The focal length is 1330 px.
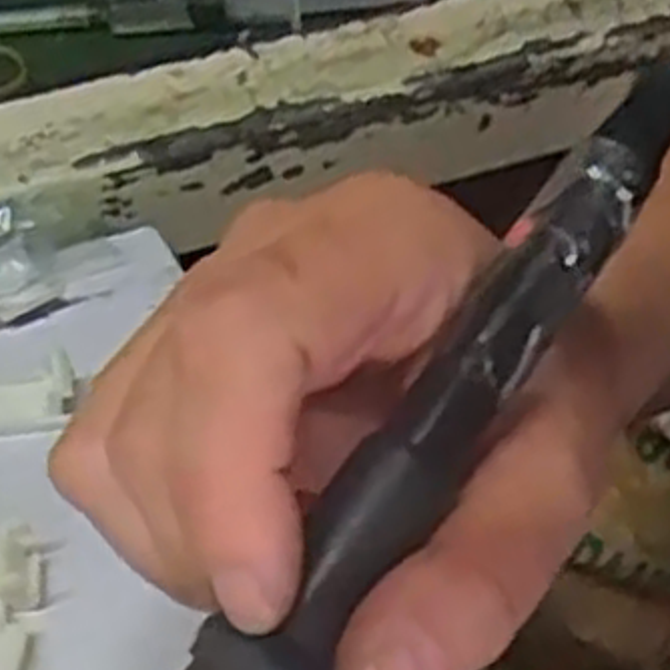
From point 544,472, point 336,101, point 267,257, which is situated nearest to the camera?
point 267,257

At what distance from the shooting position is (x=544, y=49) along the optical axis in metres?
0.50

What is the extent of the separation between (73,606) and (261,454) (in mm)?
166

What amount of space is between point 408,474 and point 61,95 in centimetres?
28.5

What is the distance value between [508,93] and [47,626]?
0.871ft

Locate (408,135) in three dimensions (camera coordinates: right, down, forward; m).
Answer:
(0.024, -0.068, 0.485)

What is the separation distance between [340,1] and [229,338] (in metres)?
0.35

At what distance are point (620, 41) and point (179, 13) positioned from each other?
159mm

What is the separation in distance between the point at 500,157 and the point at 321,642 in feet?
1.13

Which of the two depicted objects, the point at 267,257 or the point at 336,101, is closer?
the point at 267,257

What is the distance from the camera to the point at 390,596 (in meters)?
0.19

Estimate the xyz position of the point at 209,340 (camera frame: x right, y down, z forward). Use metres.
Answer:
(-0.018, 0.001, 0.186)

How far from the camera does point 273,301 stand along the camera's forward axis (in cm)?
18.9

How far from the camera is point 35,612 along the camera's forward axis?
1.069 feet

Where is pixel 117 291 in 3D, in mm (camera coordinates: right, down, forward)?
(-67, -13, 409)

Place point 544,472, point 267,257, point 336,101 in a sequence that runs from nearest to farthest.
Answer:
point 267,257, point 544,472, point 336,101

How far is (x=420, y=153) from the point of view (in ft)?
1.62

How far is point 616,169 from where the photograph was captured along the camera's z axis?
0.22 m

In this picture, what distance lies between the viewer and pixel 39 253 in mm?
411

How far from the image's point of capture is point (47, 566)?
1.107 ft

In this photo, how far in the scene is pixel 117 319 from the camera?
40.6 cm
